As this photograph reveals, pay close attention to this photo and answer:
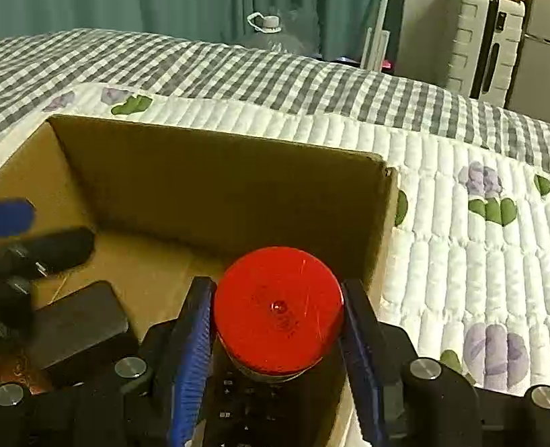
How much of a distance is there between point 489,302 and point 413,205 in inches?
4.00

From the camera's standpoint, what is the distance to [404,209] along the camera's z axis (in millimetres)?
313

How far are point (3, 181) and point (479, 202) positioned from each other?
0.346 m

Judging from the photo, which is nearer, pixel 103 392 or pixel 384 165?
pixel 103 392

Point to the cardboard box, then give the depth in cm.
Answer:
[224,161], 22.2 cm

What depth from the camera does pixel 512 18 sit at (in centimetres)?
123.2

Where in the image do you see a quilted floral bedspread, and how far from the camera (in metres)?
(480,161), 0.343 metres

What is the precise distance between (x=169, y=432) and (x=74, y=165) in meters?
0.247

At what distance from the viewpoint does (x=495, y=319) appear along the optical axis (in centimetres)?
24.0

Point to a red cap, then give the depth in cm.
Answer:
(278, 309), 10.8 cm

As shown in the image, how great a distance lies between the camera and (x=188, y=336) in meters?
0.090

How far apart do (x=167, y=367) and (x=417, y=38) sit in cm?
207.7

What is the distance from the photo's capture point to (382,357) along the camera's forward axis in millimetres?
85

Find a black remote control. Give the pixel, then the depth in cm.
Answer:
(251, 443), 17.6 cm

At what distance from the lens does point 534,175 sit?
33.2 cm

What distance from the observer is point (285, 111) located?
0.403 m

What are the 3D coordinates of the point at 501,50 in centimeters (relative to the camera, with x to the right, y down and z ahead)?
(88.2, -64.7, 132.9)

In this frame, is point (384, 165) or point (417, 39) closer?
point (384, 165)

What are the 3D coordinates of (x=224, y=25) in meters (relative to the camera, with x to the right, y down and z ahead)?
(-0.273, -1.060, 2.041)

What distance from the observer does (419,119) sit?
39.0 centimetres

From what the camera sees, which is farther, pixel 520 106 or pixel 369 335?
pixel 520 106
